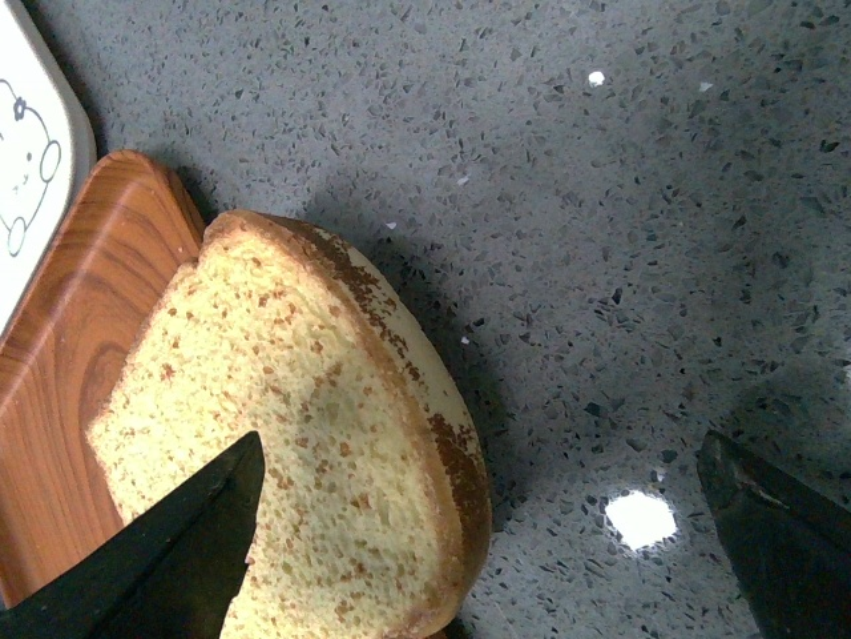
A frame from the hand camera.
remaining stroke from the fingertips to the wooden tray near [130, 229] (cm): 12
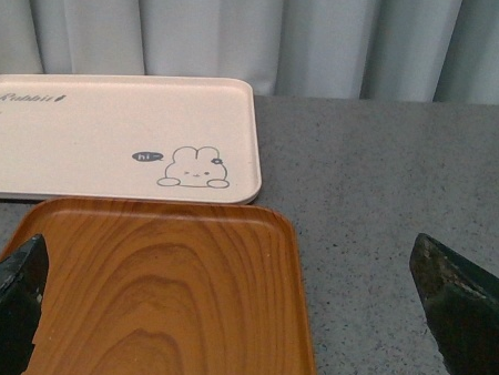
remaining stroke from the fingertips to the wooden tray near [175, 301] (cm): 14
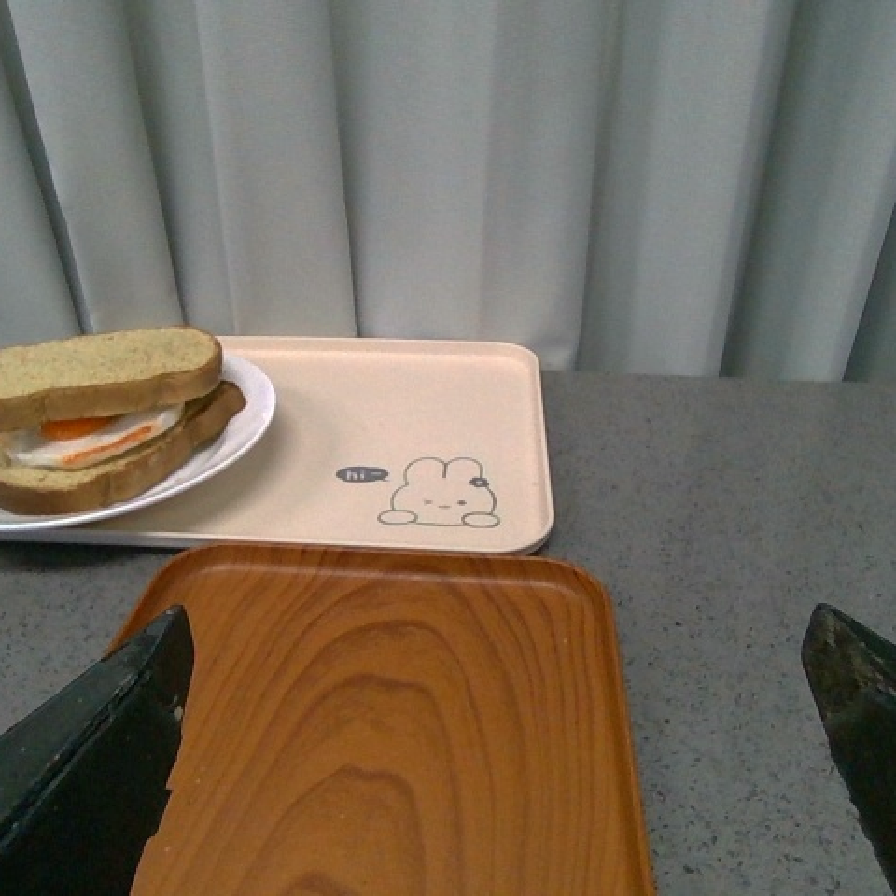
remaining stroke from the fingertips to the wooden tray near [407, 719] (cm): 14
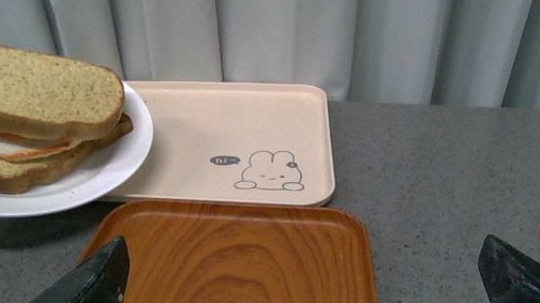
remaining stroke from the fingertips to the wooden tray near [252, 300] (cm): 14
